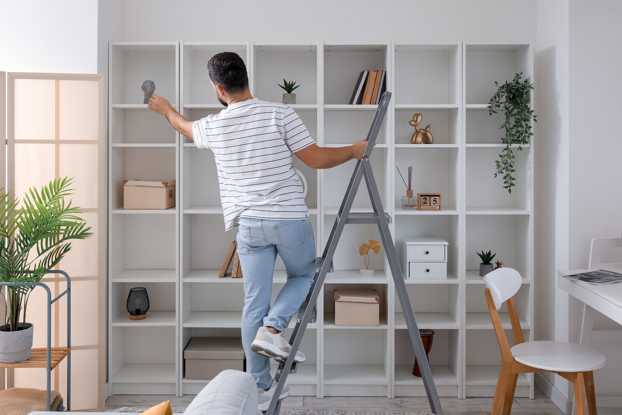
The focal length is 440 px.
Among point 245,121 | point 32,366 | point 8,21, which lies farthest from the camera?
point 8,21

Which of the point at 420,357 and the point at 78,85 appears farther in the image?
the point at 78,85

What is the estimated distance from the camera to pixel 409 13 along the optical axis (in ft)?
9.71

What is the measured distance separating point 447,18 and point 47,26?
8.23 ft

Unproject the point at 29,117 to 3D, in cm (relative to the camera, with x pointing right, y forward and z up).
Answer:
(-156, 246, 50)

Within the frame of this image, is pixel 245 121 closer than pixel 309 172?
Yes

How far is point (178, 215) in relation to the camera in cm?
271

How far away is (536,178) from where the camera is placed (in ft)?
9.50

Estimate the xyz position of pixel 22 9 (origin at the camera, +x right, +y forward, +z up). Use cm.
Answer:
(-173, 267, 119)

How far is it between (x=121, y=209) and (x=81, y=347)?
830 millimetres

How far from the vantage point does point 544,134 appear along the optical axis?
2.80m

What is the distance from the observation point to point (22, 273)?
2123mm

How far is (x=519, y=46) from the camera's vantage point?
9.13 feet

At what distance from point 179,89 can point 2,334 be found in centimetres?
157

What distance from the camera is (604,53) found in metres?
2.52

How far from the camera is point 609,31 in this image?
99.0 inches

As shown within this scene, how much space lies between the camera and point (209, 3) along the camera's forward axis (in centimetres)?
296

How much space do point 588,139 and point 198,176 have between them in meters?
2.39

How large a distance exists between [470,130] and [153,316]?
2417 millimetres

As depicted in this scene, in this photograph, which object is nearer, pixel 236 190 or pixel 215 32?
pixel 236 190

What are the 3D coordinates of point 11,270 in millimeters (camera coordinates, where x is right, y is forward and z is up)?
(-1435, 2127, -303)

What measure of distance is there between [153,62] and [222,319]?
1751 millimetres

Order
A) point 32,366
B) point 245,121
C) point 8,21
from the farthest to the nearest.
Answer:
point 8,21 > point 32,366 > point 245,121
